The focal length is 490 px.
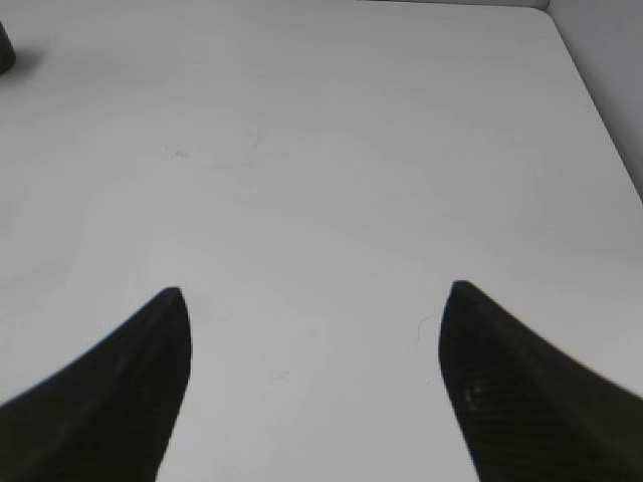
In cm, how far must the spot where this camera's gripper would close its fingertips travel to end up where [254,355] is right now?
22.1

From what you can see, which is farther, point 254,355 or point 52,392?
point 254,355

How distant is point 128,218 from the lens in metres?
0.396

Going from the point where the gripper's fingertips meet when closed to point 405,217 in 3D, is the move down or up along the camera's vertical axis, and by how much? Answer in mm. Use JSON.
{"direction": "up", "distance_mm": 30}

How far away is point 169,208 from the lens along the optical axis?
15.89 inches

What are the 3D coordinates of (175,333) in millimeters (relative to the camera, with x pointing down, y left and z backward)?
(24, 32, -107)

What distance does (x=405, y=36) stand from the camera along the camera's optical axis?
1.879 ft

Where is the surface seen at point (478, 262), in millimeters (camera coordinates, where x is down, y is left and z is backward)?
(31, -119, -380)

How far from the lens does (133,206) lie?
1.325ft

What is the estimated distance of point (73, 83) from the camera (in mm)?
499

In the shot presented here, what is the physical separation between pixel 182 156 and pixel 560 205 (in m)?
0.329

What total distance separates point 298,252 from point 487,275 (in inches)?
5.66

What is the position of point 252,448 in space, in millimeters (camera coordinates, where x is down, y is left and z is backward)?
(133, 42, -293)

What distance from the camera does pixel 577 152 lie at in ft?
1.507

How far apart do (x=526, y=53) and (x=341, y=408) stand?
45.1 cm

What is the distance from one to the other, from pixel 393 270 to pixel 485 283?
0.069 m

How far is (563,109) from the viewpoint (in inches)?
19.56

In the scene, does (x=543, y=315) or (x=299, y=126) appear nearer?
(x=543, y=315)

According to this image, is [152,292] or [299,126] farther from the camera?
[299,126]

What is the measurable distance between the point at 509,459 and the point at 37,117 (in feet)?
1.648

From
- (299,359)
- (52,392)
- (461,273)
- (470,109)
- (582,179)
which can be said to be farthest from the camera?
(470,109)

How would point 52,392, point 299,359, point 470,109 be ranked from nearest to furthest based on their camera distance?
1. point 52,392
2. point 299,359
3. point 470,109

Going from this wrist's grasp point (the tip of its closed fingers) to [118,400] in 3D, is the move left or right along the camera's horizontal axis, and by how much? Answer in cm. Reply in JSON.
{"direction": "left", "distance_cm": 3.1}

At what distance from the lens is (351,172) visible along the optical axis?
17.15 inches

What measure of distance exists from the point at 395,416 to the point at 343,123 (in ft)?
0.906

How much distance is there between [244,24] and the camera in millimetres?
578

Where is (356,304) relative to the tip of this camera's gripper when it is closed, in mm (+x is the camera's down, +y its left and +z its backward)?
(34, -25, -233)
